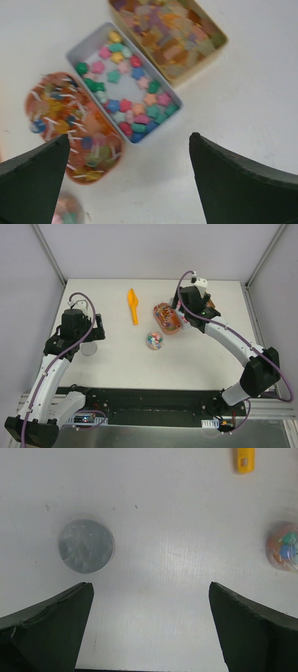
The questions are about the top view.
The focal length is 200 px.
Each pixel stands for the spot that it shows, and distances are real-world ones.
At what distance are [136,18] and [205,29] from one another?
12.2 cm

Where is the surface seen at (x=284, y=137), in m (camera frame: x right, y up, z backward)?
(0.214, -0.040, -0.336)

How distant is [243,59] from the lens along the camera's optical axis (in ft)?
1.191

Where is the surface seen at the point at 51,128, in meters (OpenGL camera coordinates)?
(-0.154, -0.027, -0.305)

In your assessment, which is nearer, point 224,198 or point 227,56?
point 224,198

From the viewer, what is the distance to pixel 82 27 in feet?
1.264

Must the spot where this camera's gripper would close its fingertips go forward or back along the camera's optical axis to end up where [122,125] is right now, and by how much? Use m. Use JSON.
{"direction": "forward", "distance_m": 0.180}

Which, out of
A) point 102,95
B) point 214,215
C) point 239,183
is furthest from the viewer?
point 102,95

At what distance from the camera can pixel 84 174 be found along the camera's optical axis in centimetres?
29.9

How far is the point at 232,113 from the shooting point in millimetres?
346

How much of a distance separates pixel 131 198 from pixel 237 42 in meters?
0.322

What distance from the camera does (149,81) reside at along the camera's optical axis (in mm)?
344

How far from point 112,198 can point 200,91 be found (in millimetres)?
233

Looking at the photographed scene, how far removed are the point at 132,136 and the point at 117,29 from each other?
174mm

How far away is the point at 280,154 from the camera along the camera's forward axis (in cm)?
33.1

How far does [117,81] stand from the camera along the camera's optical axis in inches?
13.98

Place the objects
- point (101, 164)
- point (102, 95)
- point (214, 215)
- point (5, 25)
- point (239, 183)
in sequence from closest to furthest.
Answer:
point (239, 183) < point (214, 215) < point (101, 164) < point (102, 95) < point (5, 25)

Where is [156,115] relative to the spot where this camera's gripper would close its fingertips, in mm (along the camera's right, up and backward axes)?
(27, 14, -186)

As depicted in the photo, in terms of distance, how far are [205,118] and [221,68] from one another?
9.3 centimetres

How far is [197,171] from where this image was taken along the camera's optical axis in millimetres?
132

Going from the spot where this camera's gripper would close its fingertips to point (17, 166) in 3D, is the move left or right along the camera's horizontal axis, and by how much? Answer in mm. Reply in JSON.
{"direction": "left", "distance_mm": 41}

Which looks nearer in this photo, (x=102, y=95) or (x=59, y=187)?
(x=59, y=187)

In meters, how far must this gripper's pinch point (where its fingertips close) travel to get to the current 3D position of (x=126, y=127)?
0.182

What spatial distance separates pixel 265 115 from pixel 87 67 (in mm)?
310

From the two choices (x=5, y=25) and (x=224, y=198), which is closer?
(x=224, y=198)

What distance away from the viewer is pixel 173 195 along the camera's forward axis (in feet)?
1.062

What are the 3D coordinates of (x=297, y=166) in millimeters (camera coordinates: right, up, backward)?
(227, -84, -327)
